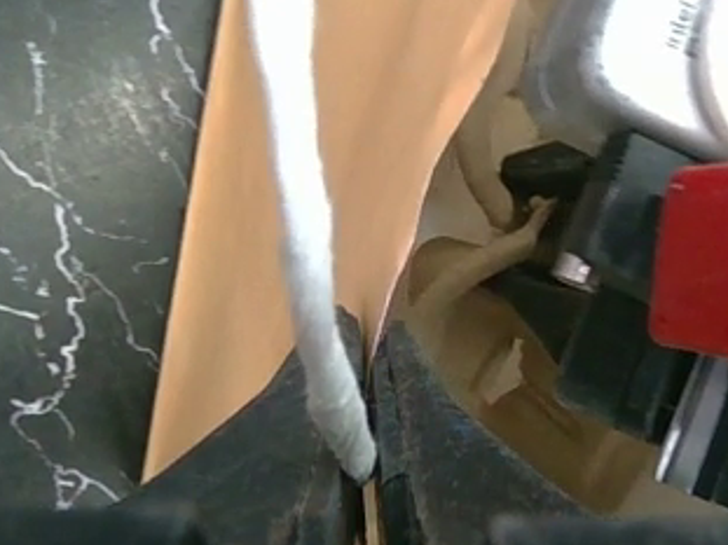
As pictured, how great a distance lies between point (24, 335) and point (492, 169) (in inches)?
8.02

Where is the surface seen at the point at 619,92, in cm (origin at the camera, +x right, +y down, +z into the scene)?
(2.7, -1.9, 10.7)

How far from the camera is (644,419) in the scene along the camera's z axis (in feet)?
0.514

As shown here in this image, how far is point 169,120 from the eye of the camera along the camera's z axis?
39.5 centimetres

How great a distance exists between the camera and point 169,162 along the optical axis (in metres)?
0.395

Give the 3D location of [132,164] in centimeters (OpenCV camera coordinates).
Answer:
(-8.9, -4.2, 39.0)

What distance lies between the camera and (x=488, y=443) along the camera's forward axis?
0.316ft

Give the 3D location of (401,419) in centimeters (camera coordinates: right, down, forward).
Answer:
(0.4, 1.5, 10.2)

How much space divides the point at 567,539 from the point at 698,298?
6.6cm

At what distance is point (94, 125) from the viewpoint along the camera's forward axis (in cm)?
38.5

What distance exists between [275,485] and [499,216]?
182 mm

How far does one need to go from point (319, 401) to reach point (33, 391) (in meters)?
0.303

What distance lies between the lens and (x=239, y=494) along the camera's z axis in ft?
0.271

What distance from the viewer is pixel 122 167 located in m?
0.389

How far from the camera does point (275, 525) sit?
7.4 cm

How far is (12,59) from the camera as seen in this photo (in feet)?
1.234

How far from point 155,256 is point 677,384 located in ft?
0.886
